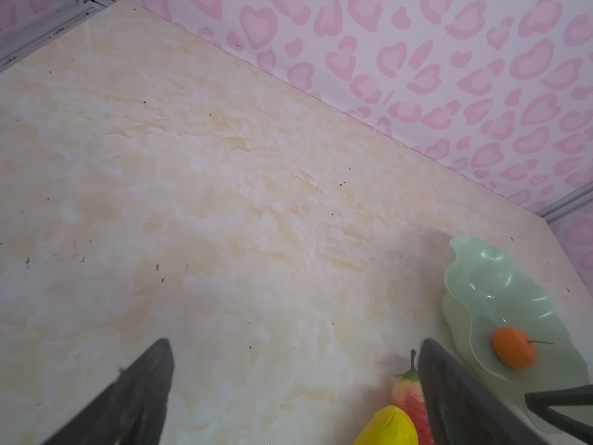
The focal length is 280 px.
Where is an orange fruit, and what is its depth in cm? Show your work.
Position in the image: (514, 347)
Endpoints: (500, 358), (528, 336)
Size in the image = √((528 − 500)² + (358 − 336)²) = 36 px
Physical size ≈ 4.6 cm
Depth = focal length × physical size ÷ size in the image = 280 × 4.6 ÷ 36 = 35.8 cm
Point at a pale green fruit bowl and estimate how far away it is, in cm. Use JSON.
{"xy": [508, 288], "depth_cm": 43.6}
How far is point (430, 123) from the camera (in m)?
0.649
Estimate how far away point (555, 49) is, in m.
0.524
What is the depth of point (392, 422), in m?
0.239
